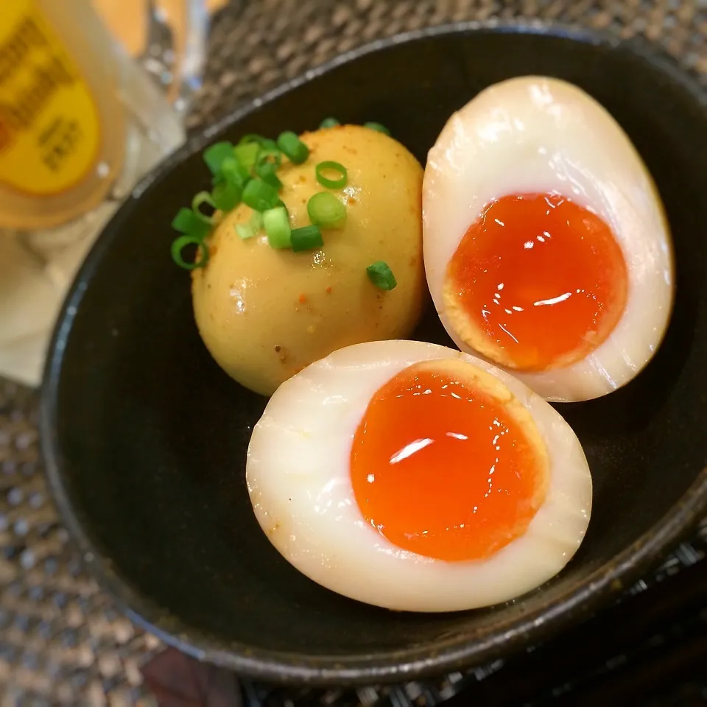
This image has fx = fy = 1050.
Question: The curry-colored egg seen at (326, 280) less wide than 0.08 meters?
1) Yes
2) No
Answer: 1)

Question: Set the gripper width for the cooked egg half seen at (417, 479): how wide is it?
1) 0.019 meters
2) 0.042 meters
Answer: 2)

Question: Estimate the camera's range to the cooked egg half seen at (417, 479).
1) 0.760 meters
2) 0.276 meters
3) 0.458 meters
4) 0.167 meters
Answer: 4)

